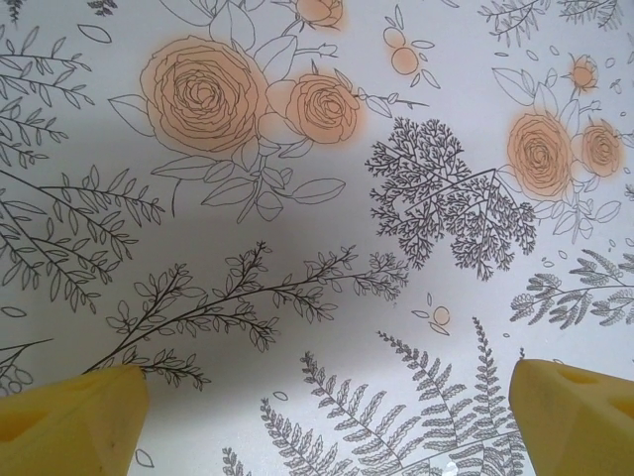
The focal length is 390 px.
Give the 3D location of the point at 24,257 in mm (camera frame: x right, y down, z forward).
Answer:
(-82, 5, 106)

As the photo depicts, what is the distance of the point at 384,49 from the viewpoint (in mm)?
152

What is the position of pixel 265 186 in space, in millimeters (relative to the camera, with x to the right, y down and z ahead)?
(-18, -17, 131)

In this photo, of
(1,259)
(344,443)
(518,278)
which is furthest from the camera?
(518,278)

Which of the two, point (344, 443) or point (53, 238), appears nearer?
point (53, 238)

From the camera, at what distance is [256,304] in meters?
0.126

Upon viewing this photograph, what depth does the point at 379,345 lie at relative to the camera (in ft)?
0.459

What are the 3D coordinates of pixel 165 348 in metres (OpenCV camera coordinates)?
(-0.047, 0.033, 0.116)

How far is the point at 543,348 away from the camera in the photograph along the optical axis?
166 mm

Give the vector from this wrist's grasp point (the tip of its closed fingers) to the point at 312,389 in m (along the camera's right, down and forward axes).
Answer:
(-0.004, 0.016, 0.036)

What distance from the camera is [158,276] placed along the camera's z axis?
0.117m

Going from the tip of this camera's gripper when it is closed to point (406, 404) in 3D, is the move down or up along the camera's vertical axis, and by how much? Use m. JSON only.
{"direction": "down", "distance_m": 0.027}

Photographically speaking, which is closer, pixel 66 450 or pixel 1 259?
pixel 66 450

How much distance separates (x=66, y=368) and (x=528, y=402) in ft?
0.393

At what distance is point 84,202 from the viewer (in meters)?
0.112

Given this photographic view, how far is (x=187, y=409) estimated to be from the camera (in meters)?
0.116

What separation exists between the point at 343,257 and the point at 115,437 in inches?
3.33

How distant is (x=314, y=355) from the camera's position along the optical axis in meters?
0.131

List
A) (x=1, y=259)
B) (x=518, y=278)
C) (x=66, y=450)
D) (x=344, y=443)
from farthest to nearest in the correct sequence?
(x=518, y=278)
(x=344, y=443)
(x=1, y=259)
(x=66, y=450)

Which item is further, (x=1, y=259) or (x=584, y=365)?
(x=584, y=365)

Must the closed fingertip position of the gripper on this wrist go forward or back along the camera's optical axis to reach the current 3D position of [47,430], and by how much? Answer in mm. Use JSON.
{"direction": "back", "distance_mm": 31}

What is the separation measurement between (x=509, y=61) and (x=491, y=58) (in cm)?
1.0

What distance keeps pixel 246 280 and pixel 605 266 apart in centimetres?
17.2

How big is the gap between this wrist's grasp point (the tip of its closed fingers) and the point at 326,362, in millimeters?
40

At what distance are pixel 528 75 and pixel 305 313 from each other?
15.0 cm

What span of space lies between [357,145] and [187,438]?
113mm

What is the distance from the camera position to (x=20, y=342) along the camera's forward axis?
0.104 metres
